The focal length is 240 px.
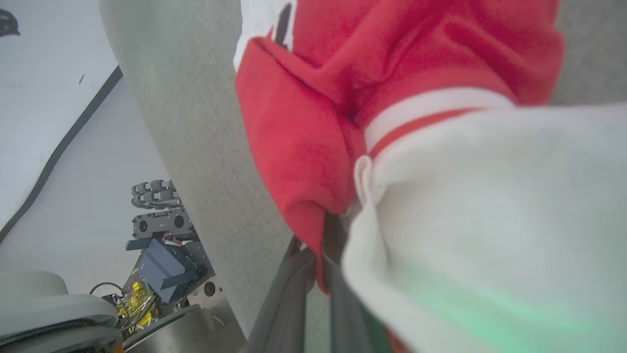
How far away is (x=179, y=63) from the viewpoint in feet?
0.697

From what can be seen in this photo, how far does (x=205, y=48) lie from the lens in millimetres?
196

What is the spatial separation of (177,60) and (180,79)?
0.019m

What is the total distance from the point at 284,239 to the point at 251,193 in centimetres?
4.0

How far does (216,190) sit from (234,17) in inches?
5.22

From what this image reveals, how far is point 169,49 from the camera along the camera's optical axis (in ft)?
0.726

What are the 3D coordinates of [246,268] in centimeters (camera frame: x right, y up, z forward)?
(-4.7, -6.6, 17.1)

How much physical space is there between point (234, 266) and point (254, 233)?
0.034m

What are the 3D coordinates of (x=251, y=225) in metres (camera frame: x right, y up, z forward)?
(-0.043, -0.035, 0.169)

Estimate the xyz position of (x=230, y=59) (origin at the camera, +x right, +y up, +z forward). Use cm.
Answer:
(-6.3, 8.7, 18.2)

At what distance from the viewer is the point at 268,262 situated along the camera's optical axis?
0.160 metres

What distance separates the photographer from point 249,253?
169 mm

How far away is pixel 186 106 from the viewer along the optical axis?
206 millimetres

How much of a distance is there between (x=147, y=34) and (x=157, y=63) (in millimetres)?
42

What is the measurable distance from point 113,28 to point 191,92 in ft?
0.637

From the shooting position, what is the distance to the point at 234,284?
179 millimetres

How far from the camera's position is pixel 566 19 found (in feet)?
0.335

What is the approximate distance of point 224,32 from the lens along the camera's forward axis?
0.187 m
